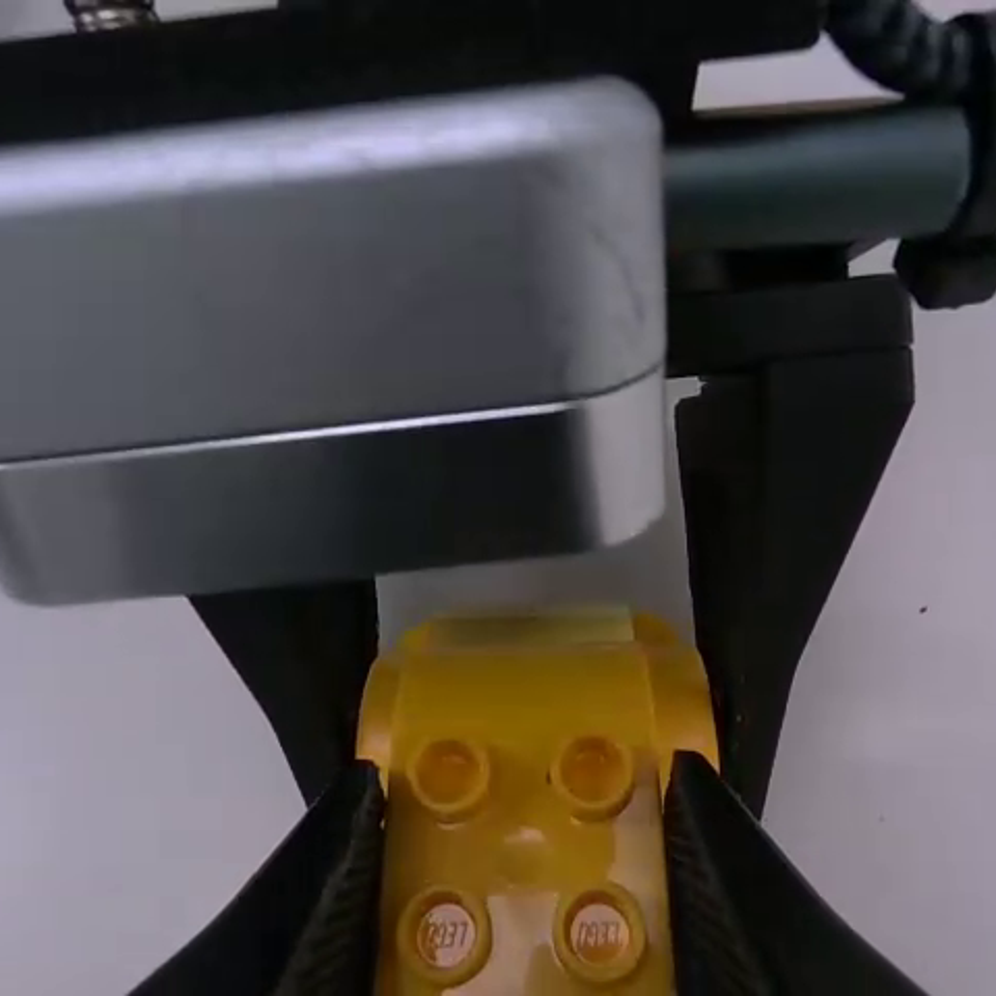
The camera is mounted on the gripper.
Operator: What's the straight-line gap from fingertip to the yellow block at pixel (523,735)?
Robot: ~0.3 inches
